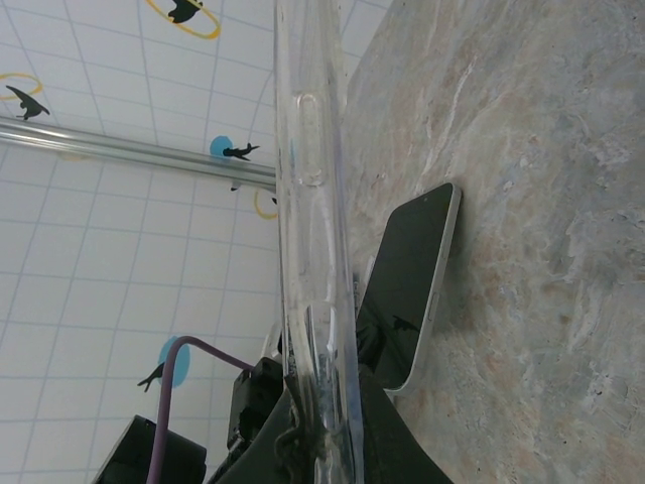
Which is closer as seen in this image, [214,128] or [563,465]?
[563,465]

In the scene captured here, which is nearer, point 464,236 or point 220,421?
point 464,236

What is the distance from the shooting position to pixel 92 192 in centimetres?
71.0

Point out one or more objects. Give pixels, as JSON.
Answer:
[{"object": "clear case", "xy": [310, 202]}]

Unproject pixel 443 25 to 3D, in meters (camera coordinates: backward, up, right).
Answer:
(-0.327, 0.181, 0.098)

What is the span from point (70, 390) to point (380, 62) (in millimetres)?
649

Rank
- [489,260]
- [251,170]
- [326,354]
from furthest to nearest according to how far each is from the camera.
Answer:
[251,170]
[489,260]
[326,354]

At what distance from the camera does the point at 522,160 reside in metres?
0.22

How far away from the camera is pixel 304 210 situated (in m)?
0.09

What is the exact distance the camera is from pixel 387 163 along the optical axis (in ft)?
1.31

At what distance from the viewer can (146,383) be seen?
637 mm

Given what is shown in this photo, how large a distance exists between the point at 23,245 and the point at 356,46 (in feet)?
2.02

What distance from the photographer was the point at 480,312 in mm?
236

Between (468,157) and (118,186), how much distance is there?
669mm

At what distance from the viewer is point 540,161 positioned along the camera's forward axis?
0.681 ft

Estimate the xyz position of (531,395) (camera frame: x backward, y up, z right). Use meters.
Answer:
(-0.193, -0.075, 0.101)

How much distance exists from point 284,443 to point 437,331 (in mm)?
234

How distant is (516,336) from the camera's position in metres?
0.21
